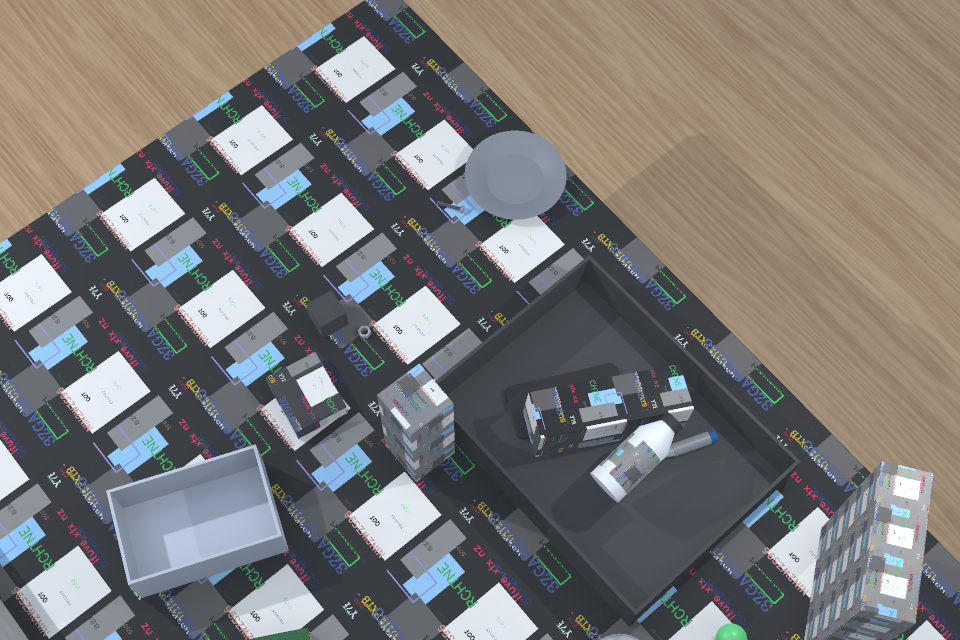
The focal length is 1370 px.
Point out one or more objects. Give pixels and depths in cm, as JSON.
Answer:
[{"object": "box", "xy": [604, 409], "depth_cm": 180.2}, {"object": "marker", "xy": [693, 443], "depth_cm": 185.3}]

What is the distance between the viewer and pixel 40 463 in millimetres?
1856

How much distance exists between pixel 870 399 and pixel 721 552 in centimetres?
88.2

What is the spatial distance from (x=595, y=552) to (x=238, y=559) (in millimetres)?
465

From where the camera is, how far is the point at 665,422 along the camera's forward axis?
1784mm

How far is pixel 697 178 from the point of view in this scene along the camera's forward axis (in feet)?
9.07

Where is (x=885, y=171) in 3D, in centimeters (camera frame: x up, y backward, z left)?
(30.0, -277.4, -81.9)

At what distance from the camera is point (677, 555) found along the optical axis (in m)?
1.81

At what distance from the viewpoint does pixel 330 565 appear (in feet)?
5.92

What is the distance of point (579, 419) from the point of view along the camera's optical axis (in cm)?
179.3

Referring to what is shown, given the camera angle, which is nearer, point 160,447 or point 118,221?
point 160,447

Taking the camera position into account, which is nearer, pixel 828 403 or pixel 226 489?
pixel 226 489

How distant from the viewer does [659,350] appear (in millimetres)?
1913

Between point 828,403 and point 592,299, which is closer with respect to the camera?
point 592,299

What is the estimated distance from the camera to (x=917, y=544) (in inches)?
59.95

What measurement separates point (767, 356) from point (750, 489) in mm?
801

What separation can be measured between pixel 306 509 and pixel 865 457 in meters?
1.17

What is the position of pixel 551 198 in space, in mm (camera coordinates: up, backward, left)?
(178, -2007, -104)
